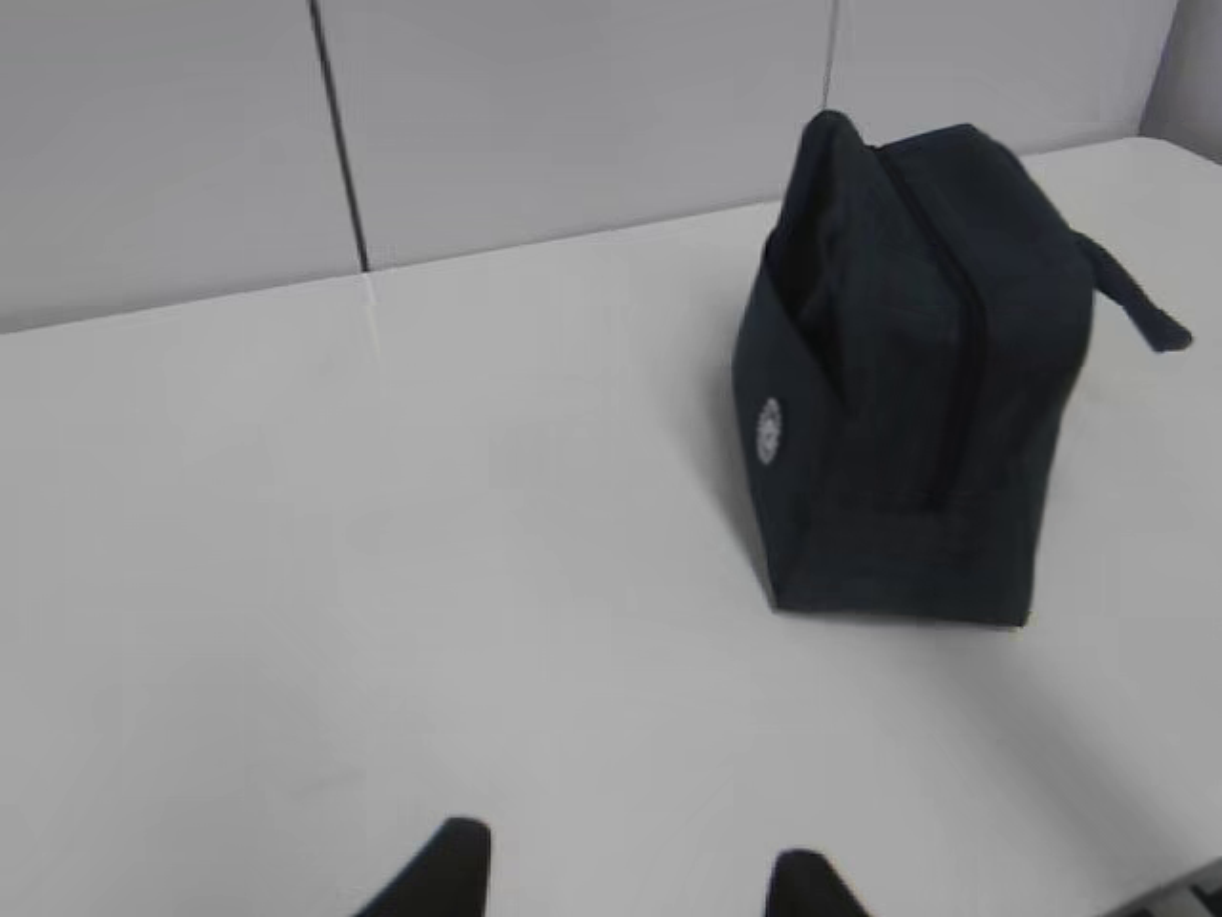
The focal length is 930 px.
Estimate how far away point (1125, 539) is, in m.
0.45
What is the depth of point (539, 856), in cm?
33.5
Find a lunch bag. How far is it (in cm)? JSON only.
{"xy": [905, 384], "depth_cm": 34.0}
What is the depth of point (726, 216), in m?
0.66
